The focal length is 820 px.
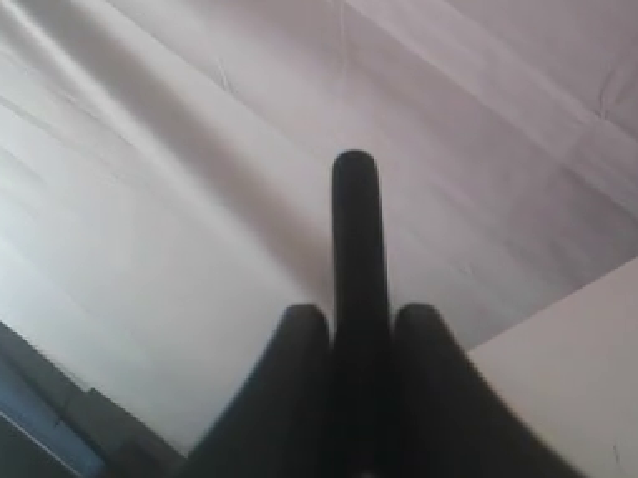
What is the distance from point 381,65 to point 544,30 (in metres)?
0.15

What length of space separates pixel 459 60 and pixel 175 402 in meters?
1.17

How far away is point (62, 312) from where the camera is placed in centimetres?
164.1

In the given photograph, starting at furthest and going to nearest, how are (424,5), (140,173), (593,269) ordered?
(140,173)
(593,269)
(424,5)

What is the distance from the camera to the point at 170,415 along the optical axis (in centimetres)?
169.5

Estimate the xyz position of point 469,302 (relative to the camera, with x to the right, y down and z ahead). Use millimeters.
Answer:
(149, 63, 819)

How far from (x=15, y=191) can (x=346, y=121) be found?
78.8 centimetres

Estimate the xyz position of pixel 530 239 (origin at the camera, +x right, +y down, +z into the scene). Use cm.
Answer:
(18.1, 0.1, 69.9)

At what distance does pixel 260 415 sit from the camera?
9.0cm

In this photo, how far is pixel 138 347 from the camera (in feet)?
4.96

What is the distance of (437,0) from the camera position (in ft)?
1.88

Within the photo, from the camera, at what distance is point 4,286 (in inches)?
68.67

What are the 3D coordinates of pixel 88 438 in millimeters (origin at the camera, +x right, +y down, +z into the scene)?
(-650, 560, 2434)

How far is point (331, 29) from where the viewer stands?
652 millimetres

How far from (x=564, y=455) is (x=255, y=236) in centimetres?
60.1

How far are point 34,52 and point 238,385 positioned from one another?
637 millimetres

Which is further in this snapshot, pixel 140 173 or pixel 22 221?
pixel 22 221

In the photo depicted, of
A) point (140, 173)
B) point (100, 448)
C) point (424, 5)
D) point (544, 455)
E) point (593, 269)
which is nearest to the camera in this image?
point (544, 455)

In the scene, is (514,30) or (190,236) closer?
(514,30)

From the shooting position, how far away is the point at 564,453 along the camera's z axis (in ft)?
1.36

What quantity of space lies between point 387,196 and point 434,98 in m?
0.15

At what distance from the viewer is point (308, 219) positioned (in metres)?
0.88
